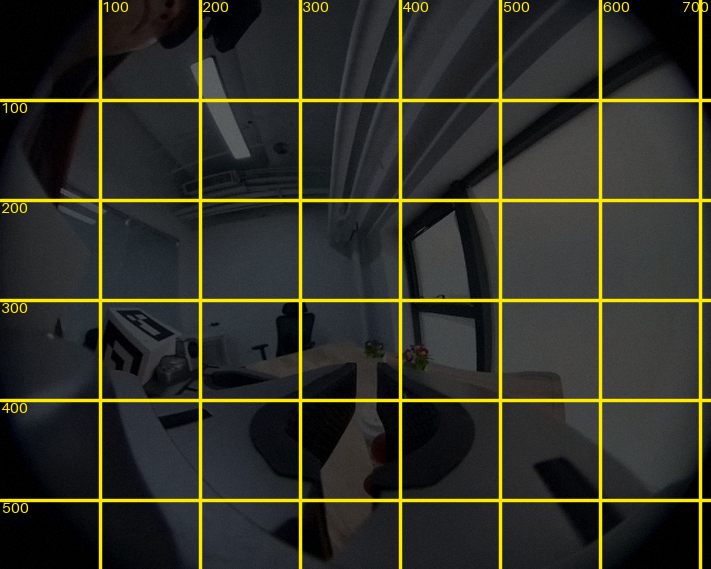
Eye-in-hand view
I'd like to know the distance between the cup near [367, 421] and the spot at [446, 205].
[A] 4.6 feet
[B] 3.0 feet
A
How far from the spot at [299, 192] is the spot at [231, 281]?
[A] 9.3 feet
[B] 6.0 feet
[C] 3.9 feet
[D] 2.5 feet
B
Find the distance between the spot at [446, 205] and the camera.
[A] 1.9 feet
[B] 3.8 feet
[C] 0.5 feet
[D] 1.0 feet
B
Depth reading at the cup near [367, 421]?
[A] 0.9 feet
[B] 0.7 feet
B
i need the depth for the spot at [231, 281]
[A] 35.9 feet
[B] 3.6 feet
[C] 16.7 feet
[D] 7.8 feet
D
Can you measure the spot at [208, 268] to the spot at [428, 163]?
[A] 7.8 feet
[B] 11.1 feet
B
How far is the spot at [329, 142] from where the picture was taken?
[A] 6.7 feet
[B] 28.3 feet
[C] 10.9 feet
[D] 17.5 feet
A
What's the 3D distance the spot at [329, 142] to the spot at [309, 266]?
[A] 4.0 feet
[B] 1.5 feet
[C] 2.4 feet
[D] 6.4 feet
D
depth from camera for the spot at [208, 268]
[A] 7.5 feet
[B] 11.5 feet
A
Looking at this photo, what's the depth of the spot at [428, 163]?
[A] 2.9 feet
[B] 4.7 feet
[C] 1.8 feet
A
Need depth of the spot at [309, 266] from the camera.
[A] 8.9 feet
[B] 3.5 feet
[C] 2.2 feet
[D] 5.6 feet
A
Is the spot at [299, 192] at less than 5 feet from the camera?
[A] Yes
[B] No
B
